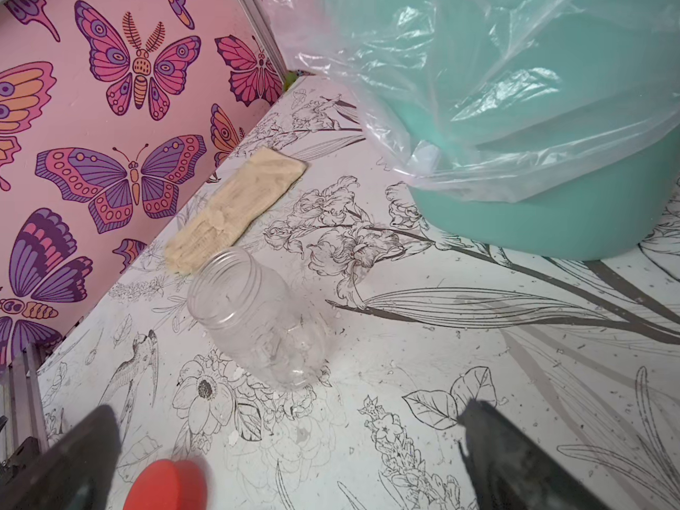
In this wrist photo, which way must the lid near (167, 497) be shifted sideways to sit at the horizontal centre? right
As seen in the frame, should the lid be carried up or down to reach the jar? up
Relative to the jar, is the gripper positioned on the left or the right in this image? right
